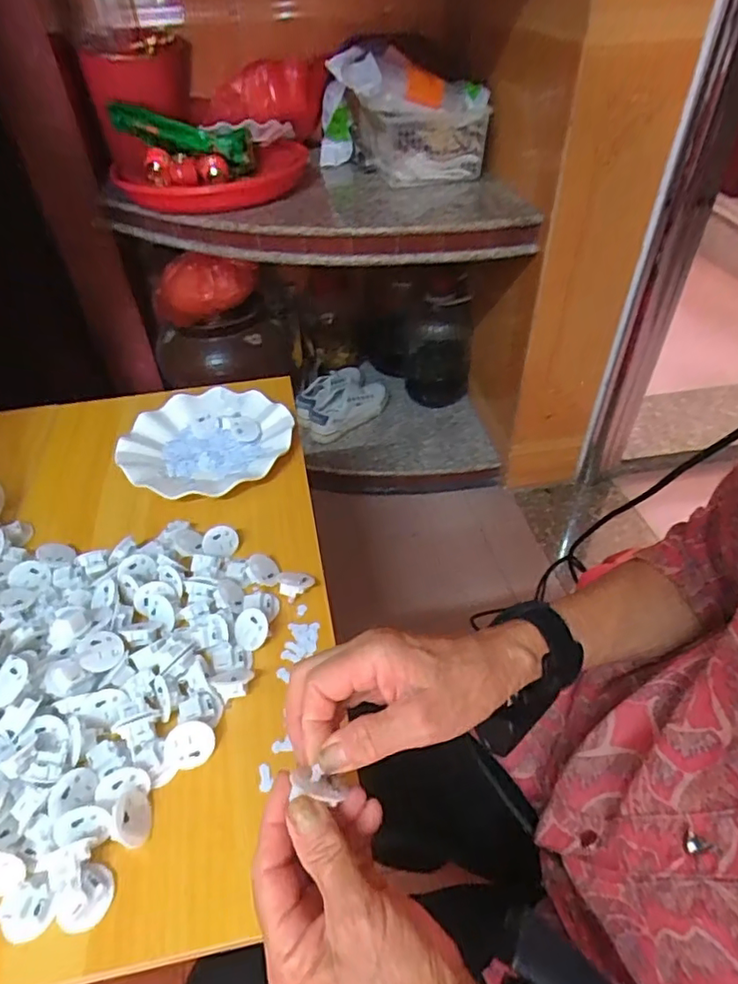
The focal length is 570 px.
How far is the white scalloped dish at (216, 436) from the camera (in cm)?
64.0
